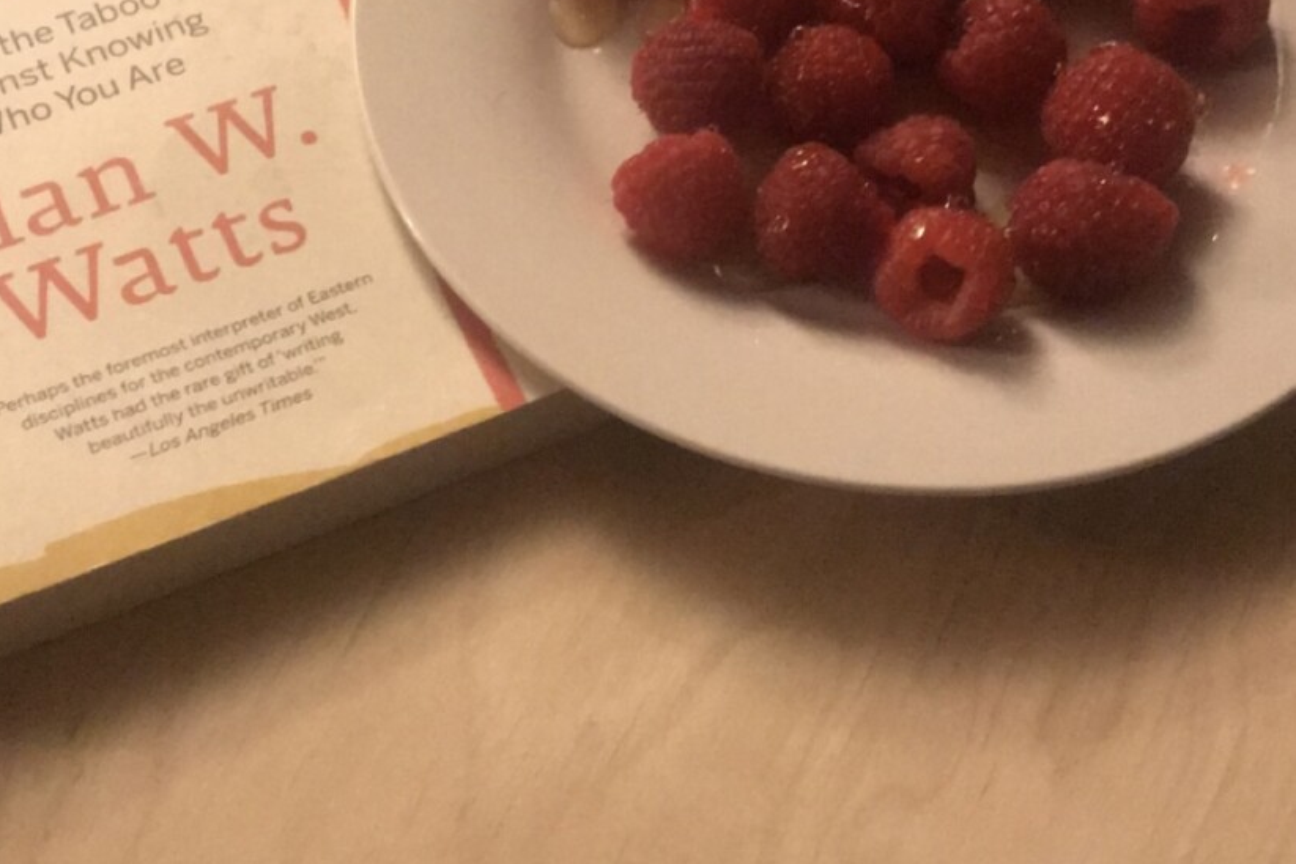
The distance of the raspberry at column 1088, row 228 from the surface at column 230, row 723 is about 0.162 m.
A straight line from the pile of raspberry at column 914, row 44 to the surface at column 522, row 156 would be 0.074 m long.
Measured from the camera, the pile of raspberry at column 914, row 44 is 0.460 m away.
